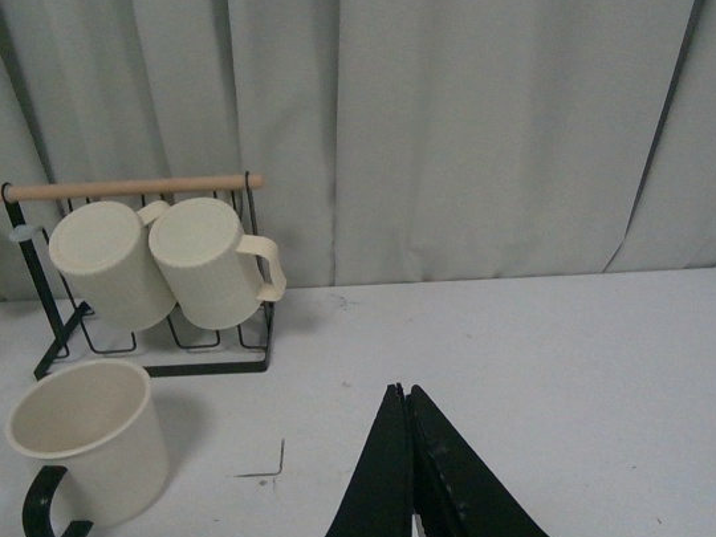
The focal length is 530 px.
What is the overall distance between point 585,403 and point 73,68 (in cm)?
53.7

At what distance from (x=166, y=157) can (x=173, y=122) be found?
38mm

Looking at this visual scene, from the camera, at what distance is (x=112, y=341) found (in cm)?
53.9

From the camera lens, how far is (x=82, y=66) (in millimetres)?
451

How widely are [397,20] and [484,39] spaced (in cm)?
8.3

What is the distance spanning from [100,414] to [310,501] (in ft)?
0.58

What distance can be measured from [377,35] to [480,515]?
18.12 inches

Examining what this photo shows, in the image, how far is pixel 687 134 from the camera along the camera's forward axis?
1.744ft

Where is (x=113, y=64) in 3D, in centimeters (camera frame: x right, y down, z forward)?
(-21.8, -18.2, 46.2)

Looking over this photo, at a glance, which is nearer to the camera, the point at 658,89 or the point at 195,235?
the point at 195,235

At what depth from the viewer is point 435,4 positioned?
1.500 feet

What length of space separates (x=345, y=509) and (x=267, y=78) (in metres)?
0.47

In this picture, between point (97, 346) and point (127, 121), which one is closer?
point (127, 121)

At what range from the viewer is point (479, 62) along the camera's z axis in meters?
0.49

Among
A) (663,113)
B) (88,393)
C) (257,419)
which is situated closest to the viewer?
(88,393)

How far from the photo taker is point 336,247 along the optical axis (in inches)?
23.56

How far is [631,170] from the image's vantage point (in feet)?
1.82

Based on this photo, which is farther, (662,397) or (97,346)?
(97,346)

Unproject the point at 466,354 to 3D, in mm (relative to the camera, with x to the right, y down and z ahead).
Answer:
(107, 86, 529)

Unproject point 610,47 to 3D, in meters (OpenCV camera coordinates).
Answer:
(0.229, -0.201, 0.486)

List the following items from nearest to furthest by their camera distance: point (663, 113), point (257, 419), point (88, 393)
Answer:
point (88, 393)
point (257, 419)
point (663, 113)

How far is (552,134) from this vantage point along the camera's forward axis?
0.53 metres

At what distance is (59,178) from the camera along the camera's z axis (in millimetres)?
539
